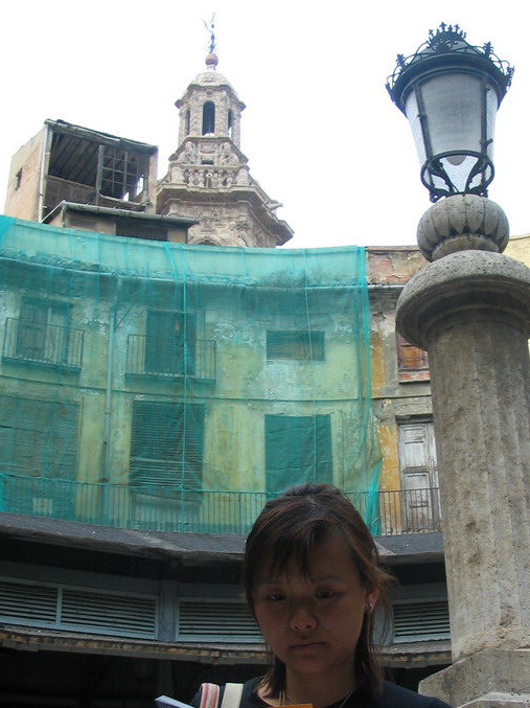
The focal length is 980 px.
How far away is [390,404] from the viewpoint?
75.9 ft

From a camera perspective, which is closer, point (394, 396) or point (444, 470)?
point (444, 470)

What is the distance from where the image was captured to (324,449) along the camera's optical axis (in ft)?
68.3

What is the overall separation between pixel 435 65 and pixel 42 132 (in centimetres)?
2678

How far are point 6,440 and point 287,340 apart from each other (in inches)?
260

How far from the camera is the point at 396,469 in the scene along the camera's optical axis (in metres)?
22.3

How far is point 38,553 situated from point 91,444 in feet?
19.8

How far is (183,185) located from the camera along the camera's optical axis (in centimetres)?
3375

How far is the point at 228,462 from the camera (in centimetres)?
2071

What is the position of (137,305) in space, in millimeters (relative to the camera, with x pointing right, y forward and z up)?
(-2748, 21350, 1030)

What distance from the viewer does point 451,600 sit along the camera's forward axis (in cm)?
457

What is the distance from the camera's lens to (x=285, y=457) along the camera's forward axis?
2082 centimetres

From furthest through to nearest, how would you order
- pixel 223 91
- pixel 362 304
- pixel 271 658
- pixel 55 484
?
1. pixel 223 91
2. pixel 362 304
3. pixel 55 484
4. pixel 271 658

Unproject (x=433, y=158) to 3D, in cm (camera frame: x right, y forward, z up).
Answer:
(92, 542, 107)

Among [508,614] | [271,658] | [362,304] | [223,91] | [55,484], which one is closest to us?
[271,658]

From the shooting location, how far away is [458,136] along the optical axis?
17.8 ft

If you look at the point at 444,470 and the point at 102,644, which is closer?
the point at 444,470

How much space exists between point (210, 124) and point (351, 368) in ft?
63.7

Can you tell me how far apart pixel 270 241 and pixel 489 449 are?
30.6 metres

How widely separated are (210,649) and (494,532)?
8382mm

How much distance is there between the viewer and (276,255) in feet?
73.9

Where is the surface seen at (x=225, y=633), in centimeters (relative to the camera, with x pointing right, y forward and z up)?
(-57, 1397, -401)

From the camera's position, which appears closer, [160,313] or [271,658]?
[271,658]
